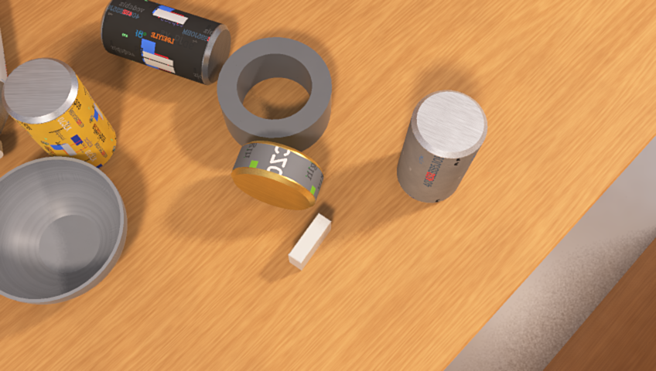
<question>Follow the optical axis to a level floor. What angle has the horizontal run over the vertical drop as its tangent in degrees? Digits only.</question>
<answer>21</answer>
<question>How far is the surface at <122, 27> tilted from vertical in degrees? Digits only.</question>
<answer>58</answer>
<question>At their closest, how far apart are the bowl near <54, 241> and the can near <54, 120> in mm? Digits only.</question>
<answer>5</answer>
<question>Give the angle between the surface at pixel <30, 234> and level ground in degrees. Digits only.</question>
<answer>33</answer>
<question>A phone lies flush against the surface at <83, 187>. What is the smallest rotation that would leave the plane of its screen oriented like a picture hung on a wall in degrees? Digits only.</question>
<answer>40</answer>
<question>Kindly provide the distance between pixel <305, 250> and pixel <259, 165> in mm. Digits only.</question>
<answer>93</answer>
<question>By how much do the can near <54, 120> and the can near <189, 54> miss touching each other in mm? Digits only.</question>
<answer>65</answer>
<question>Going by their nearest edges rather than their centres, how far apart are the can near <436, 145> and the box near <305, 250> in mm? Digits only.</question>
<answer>85</answer>
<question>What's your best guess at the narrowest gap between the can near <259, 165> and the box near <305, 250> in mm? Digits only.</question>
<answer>9</answer>
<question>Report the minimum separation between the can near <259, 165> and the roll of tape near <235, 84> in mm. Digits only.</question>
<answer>15</answer>
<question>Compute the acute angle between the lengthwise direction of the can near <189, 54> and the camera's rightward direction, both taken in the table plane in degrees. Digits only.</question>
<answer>20</answer>
